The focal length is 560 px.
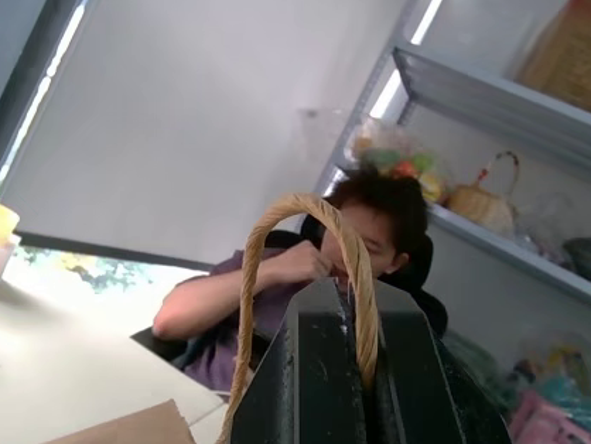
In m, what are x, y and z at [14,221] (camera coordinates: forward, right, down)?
(0.653, -0.331, -0.001)

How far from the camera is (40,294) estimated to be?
69.8 cm

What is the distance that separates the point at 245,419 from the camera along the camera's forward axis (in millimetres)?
63

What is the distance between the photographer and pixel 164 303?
1066 millimetres

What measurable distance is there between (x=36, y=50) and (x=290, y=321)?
3.280 feet

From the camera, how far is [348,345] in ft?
0.23

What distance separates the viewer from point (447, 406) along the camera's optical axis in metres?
0.06

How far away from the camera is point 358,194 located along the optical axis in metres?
1.08

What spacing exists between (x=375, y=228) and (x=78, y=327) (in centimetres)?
58.8

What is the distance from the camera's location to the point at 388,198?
1.08m

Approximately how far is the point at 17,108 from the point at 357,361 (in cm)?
99.6

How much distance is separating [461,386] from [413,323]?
0.01m

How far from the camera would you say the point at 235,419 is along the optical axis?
0.06 meters

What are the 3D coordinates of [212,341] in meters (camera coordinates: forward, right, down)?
(1.091, -0.163, 0.237)

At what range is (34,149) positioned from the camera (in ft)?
3.16

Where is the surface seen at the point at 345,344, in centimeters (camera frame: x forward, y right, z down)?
(7.0, 0.6, 1.5)

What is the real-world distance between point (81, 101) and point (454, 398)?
41.54 inches
